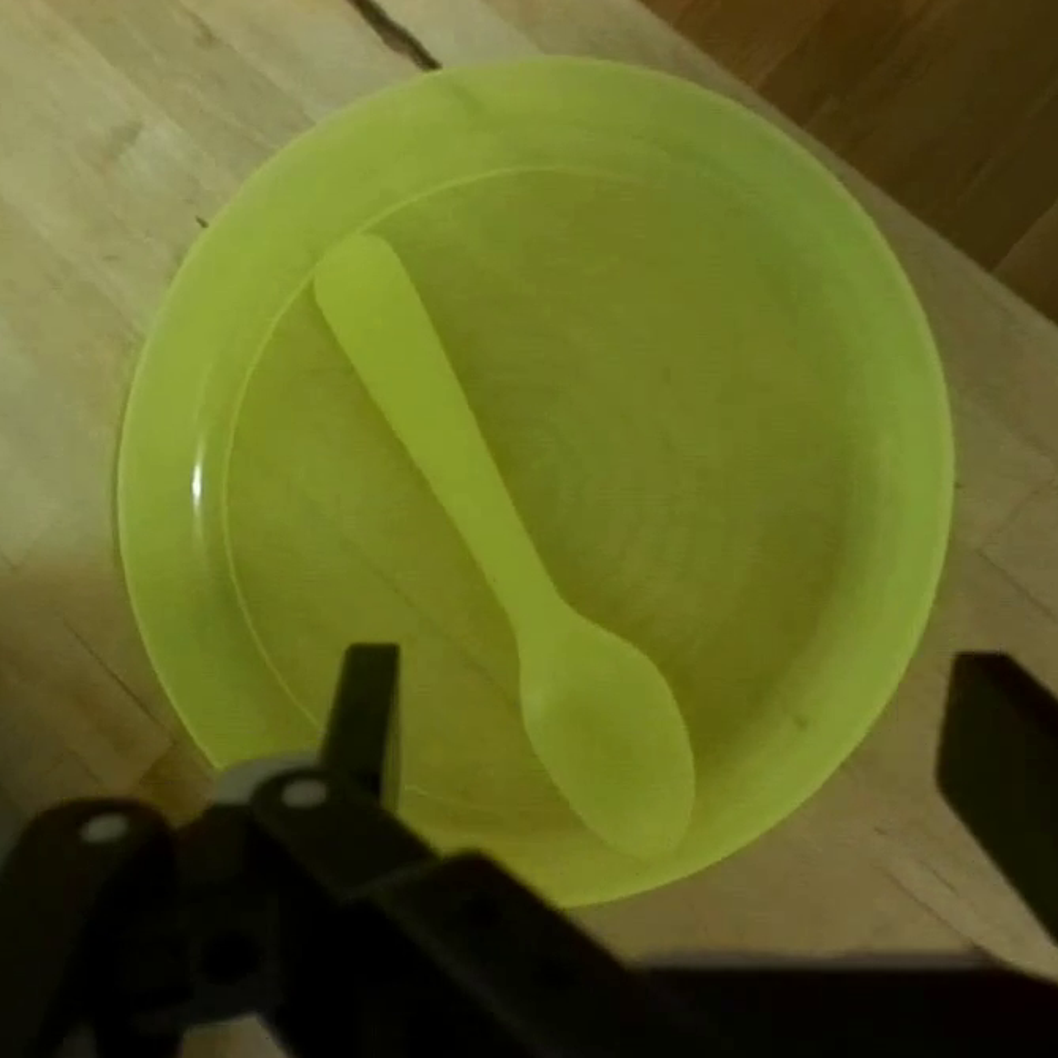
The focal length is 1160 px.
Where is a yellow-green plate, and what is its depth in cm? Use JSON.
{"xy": [744, 475], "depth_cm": 25.5}
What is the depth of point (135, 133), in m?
0.301
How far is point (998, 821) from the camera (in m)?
0.146
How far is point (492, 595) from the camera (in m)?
0.270
